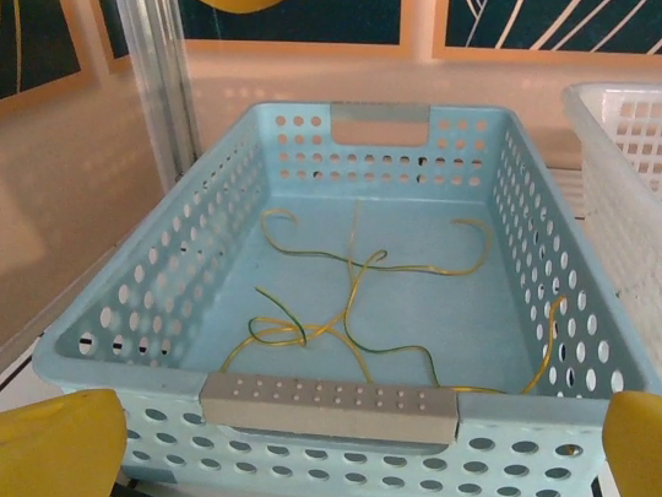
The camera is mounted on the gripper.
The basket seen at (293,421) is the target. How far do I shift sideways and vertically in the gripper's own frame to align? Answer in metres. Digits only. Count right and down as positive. (-0.021, 0.047)
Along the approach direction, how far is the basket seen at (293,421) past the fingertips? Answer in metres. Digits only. 0.042
